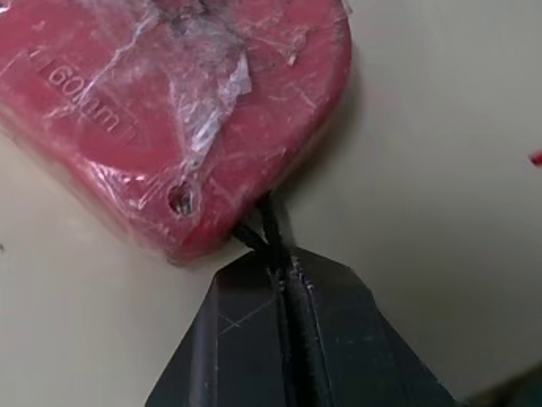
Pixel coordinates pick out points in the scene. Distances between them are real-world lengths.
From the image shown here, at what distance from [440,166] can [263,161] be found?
3.8cm

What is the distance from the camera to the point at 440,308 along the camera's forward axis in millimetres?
104

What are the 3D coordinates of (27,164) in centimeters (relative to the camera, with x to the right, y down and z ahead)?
(-4.0, -0.6, 10.0)

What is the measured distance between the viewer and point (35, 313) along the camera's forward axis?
93mm

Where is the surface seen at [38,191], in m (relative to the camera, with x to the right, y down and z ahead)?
(-0.038, -0.002, 0.098)

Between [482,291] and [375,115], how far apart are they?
1.40 inches

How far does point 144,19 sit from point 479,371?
7.8 cm

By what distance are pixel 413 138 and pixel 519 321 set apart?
3.6 cm

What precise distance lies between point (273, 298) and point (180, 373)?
0.02 metres

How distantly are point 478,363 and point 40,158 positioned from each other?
77 mm

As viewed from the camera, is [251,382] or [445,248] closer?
[251,382]

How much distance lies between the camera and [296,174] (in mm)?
106

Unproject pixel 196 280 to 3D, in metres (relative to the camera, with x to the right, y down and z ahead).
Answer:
(-0.012, 0.012, 0.096)

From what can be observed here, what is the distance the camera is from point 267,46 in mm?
100

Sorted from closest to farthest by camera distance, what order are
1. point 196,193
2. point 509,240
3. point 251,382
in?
point 251,382 < point 196,193 < point 509,240

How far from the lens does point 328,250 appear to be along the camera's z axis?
0.10m

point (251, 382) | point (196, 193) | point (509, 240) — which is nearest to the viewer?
point (251, 382)

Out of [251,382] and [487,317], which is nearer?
[251,382]

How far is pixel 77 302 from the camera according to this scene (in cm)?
9.4

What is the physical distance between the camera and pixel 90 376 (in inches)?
3.56

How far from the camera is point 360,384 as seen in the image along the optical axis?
64mm

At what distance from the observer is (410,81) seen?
4.68 inches

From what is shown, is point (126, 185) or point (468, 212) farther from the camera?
point (468, 212)
